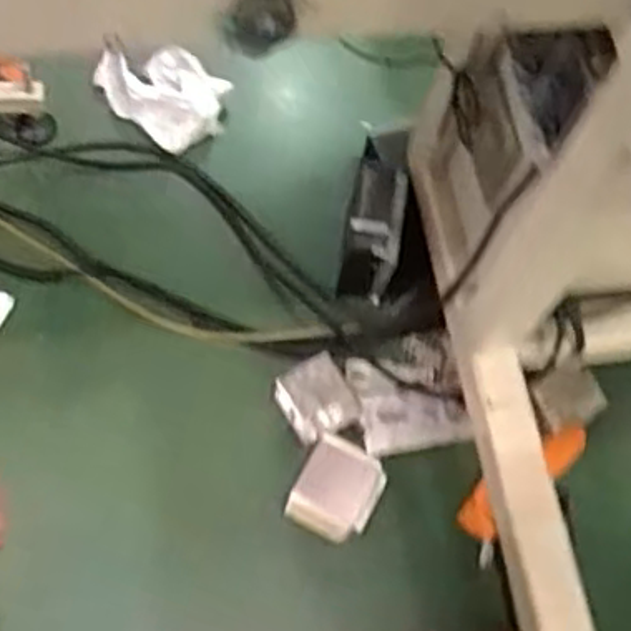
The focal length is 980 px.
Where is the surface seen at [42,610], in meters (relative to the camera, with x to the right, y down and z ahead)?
(-0.420, 0.453, 1.502)

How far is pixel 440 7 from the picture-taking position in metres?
0.932

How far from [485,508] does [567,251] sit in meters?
0.440

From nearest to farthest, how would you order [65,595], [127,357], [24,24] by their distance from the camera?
[24,24], [65,595], [127,357]

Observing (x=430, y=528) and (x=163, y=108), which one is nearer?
(x=430, y=528)

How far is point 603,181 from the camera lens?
116.8 centimetres

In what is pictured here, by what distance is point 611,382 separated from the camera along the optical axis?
1.773 meters

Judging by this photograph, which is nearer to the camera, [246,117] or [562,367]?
[562,367]

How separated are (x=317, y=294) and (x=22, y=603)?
2.433 feet

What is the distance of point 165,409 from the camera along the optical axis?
1645 millimetres

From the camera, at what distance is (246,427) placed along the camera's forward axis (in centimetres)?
164.7

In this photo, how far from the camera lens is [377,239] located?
164.0 centimetres

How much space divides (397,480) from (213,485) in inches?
12.46

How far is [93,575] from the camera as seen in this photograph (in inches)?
60.62

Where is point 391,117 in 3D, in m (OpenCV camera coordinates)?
(0.139, -0.365, 1.809)

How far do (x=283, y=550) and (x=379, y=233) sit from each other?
21.32 inches

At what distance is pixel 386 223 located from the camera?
166.0cm

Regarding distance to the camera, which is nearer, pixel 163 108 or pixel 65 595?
pixel 65 595

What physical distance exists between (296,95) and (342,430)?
0.651 metres

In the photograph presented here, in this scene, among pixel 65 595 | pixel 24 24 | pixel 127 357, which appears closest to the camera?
pixel 24 24

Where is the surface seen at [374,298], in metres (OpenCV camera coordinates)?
(0.107, -0.032, 1.795)

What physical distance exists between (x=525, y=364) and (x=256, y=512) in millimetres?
507

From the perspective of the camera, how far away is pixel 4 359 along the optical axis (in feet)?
5.358
